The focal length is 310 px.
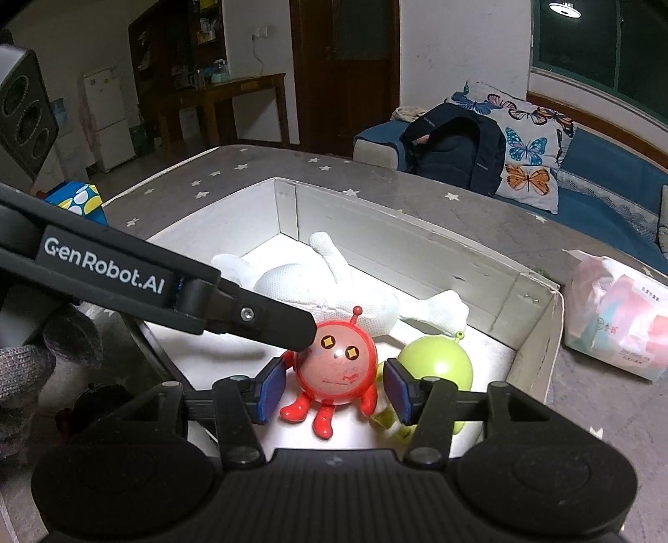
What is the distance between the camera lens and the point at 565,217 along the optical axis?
3.349 ft

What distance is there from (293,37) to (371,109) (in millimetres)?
850

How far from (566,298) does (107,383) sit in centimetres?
41.5

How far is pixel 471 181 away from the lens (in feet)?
3.371

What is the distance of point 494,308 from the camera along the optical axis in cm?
21.1

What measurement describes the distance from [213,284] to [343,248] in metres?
0.212

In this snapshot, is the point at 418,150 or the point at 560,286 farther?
the point at 418,150

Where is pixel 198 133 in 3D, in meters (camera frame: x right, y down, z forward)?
(-1.767, -2.051, 3.382)

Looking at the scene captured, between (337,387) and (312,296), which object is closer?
(337,387)

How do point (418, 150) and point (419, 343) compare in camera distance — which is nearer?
point (419, 343)

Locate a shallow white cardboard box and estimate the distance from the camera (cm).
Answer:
[537, 311], 18.4 cm

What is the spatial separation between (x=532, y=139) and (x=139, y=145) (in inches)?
176.42

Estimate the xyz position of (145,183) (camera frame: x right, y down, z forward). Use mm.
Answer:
(-401, -226, 541)

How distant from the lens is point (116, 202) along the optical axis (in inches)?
19.19

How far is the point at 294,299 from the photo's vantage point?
20.2 cm

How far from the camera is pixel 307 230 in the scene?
0.307 meters

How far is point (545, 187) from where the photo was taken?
1.064m

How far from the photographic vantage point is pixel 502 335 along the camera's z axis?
21.5cm

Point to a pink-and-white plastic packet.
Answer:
(618, 313)
